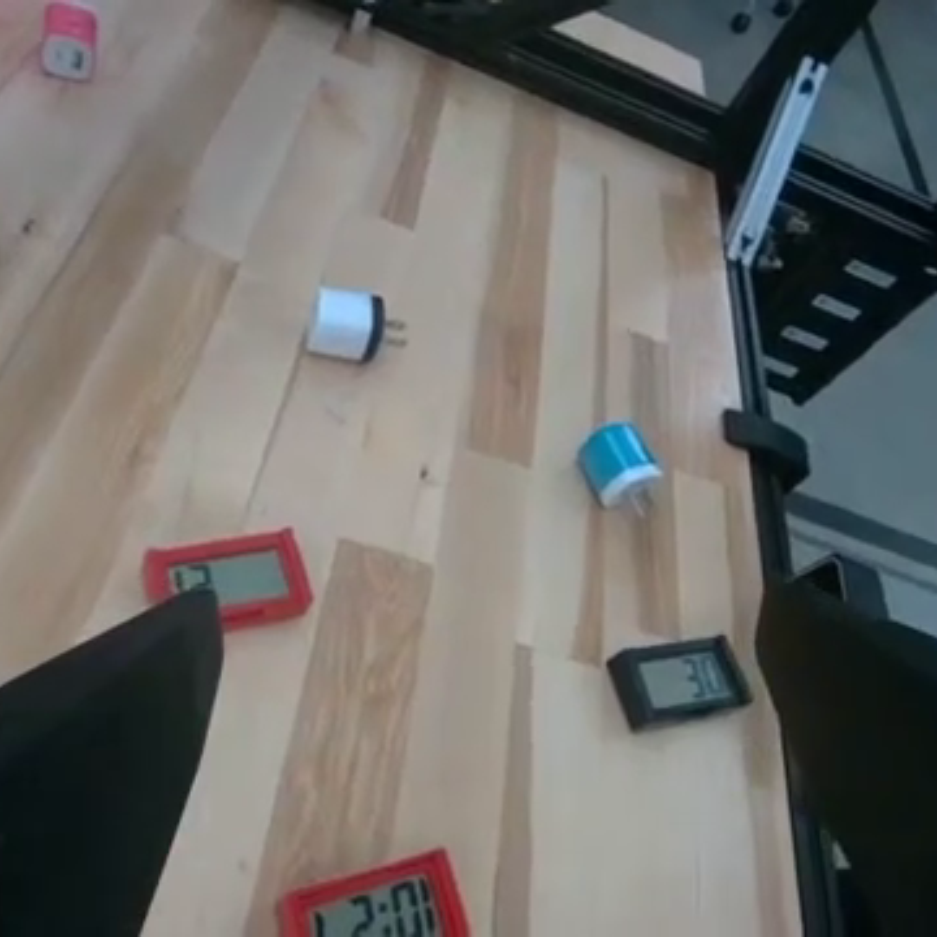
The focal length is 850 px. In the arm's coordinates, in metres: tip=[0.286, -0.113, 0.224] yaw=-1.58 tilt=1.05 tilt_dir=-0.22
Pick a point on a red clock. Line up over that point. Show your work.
Red clock: at (394, 899)
Going straight down, the gripper lands: below the picture
Error right in the picture ~ 0.058 m
Error up in the picture ~ 0.015 m
Picture right, in the arm's axes = (cos(yaw), sin(yaw)) = (cos(-1.58), sin(-1.58)) = (-0.009, -1.000)
Picture up, in the arm's axes = (-sin(yaw), cos(yaw)) = (1.000, -0.009)
Move = error right * picture right + error up * picture up = 0.058 * (-0.009, -1.000) + 0.015 * (1.000, -0.009) = (0.014, -0.058) m
Goal = tip + move = (0.286, -0.113) + (0.014, -0.058) = (0.300, -0.171) m
Distance to move = sqrt(0.014**2 + (-0.058)**2) = 0.060 m
Lined up to begin with (within 0.02 m)? 0.060 >= 0.02, so no
